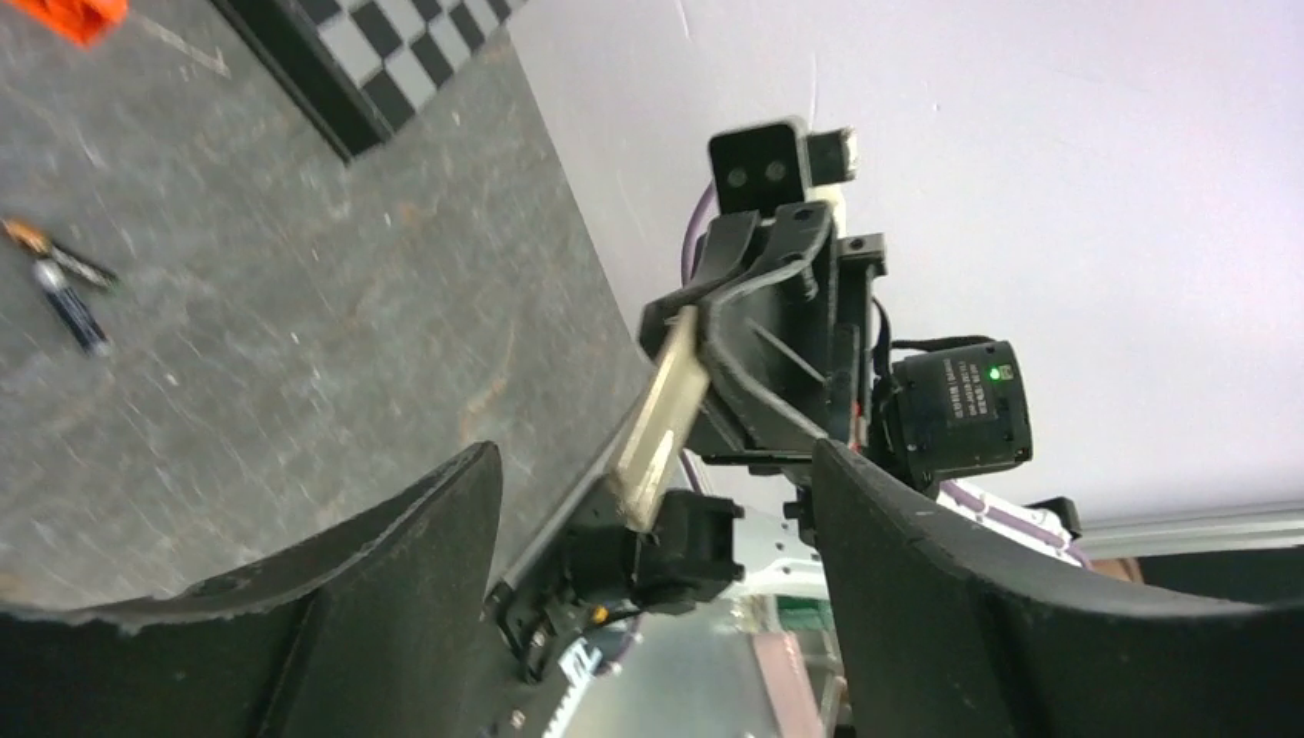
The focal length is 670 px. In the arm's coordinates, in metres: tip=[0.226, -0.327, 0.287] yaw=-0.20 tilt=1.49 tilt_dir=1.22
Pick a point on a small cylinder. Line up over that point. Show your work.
Small cylinder: at (74, 314)
Spot straight below the gripper: (637, 457)
Error right in the image ≈ -0.037 m
Error up in the image ≈ 0.106 m
Image right, in the arm's axes = (cos(yaw), sin(yaw)) = (cos(-0.20), sin(-0.20)) = (0.980, -0.199)
Image up, in the arm's axes = (-sin(yaw), cos(yaw)) = (0.199, 0.980)
Move = error right × image right + error up × image up = -0.037 × (0.980, -0.199) + 0.106 × (0.199, 0.980) = (-0.015, 0.111) m
Target = tip + move = (0.226, -0.327) + (-0.015, 0.111) = (0.211, -0.216) m
Length of the move = √((-0.015)² + 0.111²) = 0.112 m
Lined up to begin with (within 0.02 m)? 0.112 ≥ 0.02, so no
